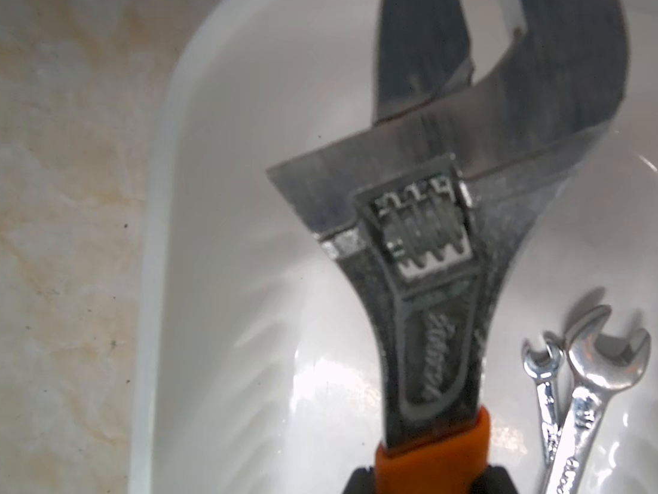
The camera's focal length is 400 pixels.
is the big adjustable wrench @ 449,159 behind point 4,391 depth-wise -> No.
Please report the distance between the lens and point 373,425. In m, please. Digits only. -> 0.155
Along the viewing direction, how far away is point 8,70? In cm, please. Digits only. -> 16.8
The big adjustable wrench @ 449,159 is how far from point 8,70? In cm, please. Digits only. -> 17.2
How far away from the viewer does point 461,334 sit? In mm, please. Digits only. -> 65
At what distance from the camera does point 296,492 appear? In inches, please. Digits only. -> 6.6
